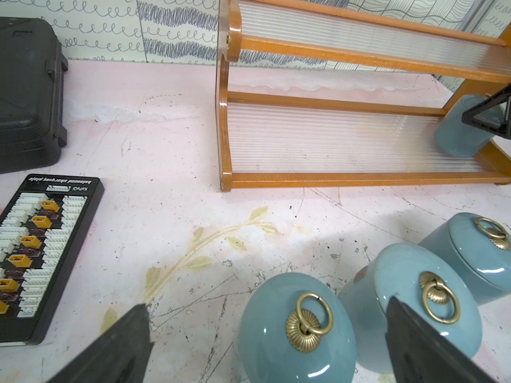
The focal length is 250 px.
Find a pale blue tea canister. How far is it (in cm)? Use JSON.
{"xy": [295, 341], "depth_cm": 14.2}
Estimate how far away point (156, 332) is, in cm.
20.6
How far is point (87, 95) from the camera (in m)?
0.368
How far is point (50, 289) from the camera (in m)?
0.195
